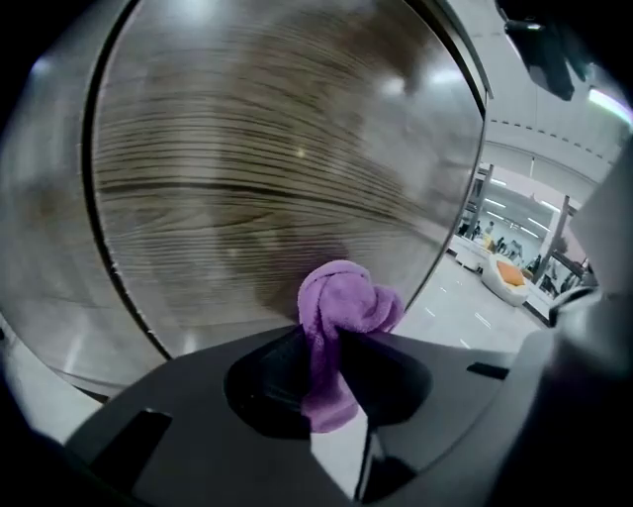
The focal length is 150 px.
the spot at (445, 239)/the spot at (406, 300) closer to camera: the spot at (445, 239)
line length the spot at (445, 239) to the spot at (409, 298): 12.2 centimeters
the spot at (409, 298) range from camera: 24.6 centimeters
